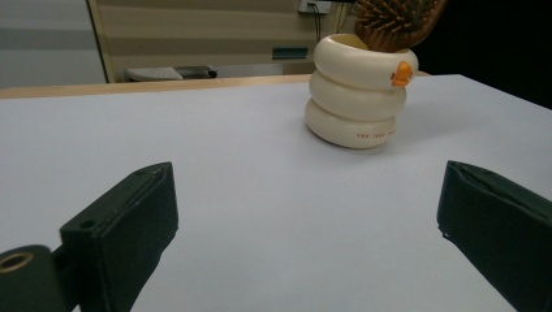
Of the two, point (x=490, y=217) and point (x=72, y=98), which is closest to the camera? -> Point (x=490, y=217)
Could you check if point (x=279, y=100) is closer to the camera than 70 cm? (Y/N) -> Y
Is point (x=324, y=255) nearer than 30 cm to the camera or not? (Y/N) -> Y
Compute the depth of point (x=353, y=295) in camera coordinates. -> Approx. 16.5 cm
